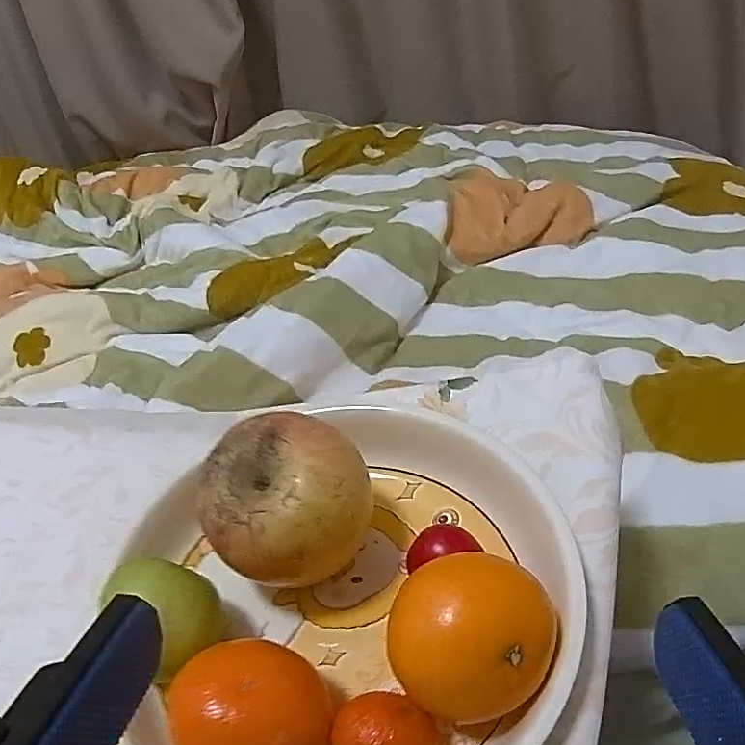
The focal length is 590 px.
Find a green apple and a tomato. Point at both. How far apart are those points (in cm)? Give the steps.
Green apple: pixel (185, 598), depth ≈ 20.4 cm
Tomato: pixel (436, 537), depth ≈ 22.8 cm
Difference in the image plane ≈ 9.6 cm
Depth difference = 22.8 − 20.4 = 2.4 cm
Total distance = √(difference in the image plane² + depth difference²) = √(9.6² + 2.4²) = 9.9 cm
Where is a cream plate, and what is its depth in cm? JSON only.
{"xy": [474, 480], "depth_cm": 26.0}
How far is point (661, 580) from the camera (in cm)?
37.5
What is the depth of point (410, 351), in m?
0.651
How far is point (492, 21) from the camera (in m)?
1.003
